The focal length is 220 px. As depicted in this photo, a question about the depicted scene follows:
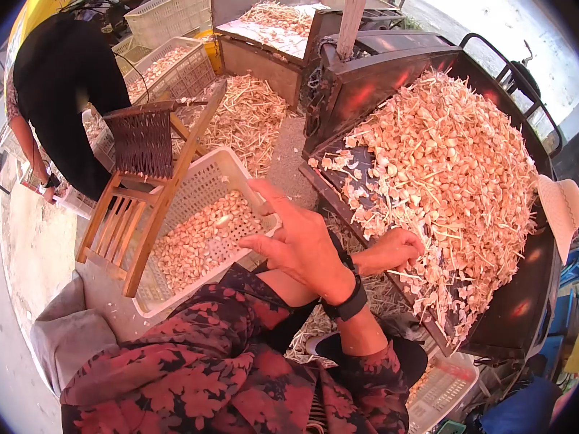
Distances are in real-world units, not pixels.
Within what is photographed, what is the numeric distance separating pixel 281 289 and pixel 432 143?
1.519 feet

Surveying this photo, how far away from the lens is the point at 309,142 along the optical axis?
0.448m

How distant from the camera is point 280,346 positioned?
381 mm

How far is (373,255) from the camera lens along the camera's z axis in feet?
1.090

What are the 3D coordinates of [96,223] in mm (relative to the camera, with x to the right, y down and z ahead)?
(-600, 17, 504)

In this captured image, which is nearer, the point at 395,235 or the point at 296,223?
the point at 296,223

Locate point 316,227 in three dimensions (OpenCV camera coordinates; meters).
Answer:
(0.027, 0.010, 0.229)

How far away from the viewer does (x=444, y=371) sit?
59.0 cm

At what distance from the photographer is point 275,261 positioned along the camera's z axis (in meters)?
0.244

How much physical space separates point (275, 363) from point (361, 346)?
11.3cm

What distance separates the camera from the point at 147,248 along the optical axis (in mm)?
487

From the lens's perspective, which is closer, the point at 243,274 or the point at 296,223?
the point at 296,223

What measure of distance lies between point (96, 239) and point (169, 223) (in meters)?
0.292

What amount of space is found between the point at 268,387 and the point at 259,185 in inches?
8.35

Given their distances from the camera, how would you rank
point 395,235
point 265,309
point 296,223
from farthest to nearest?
point 395,235 > point 265,309 > point 296,223

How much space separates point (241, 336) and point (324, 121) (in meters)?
0.373

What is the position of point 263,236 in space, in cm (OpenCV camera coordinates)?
(-2.9, 2.2, 24.9)

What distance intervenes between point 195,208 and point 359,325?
0.712 metres

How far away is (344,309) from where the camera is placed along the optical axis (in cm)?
22.8

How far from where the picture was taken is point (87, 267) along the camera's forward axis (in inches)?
23.79

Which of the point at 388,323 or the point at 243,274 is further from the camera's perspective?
the point at 388,323

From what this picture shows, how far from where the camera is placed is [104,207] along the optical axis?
527mm

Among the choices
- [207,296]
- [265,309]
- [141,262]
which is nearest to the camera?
[207,296]
